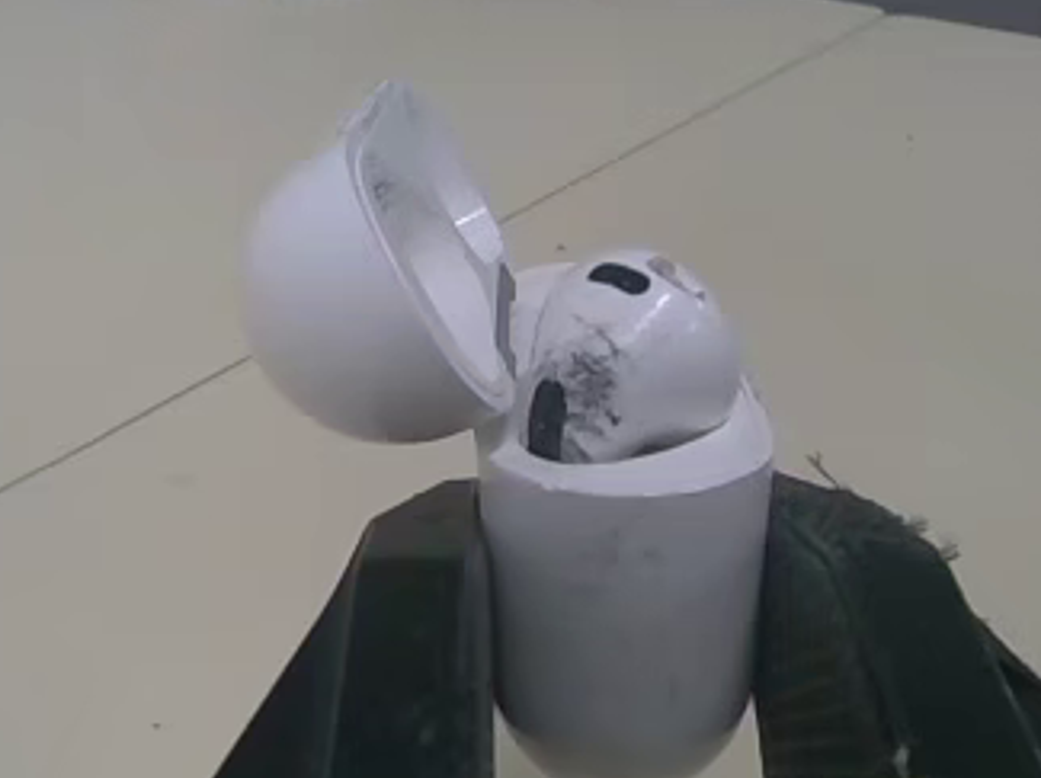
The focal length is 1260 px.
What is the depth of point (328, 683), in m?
0.068
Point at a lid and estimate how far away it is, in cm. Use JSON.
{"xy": [376, 264], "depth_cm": 7.3}
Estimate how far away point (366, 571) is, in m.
0.076
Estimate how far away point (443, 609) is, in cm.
7.2
